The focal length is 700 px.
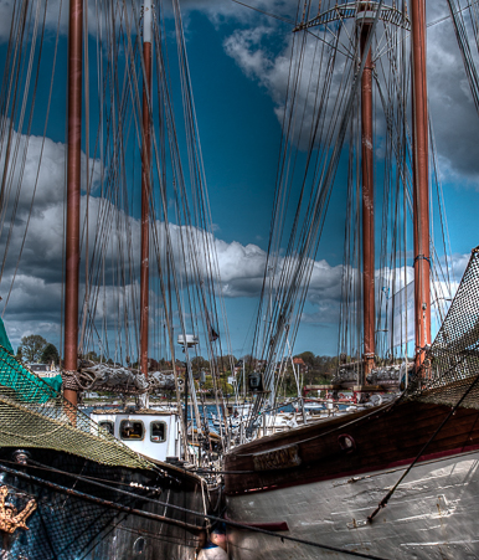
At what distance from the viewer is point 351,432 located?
363 inches

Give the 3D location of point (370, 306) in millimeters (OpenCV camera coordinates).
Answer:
(3243, 637, 17686)

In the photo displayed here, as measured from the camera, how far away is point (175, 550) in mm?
12443

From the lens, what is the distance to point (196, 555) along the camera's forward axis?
1323 centimetres

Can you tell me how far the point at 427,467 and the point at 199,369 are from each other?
12.5 meters

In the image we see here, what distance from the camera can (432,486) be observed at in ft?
27.5

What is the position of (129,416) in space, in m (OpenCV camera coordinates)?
(-2.37, 2.92, 15.03)

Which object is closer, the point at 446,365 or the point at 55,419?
the point at 446,365

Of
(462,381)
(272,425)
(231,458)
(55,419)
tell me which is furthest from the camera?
(272,425)

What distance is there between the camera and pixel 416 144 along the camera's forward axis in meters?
12.5

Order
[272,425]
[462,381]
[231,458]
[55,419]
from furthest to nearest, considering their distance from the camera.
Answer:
[272,425]
[231,458]
[55,419]
[462,381]

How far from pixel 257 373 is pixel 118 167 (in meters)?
7.91

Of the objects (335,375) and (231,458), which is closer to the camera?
(231,458)

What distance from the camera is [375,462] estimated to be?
29.5 ft

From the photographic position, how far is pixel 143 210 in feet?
76.1

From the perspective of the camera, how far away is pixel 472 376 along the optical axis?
25.1 feet

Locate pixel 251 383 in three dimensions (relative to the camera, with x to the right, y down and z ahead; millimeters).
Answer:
(251, 2383, 16407)

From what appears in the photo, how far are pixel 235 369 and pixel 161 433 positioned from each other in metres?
4.92

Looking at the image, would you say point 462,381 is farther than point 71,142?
No

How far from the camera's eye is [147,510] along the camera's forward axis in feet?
38.3

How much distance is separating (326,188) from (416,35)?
4914 millimetres

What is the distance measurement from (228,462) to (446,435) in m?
5.63

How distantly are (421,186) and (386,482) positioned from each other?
5.55 m
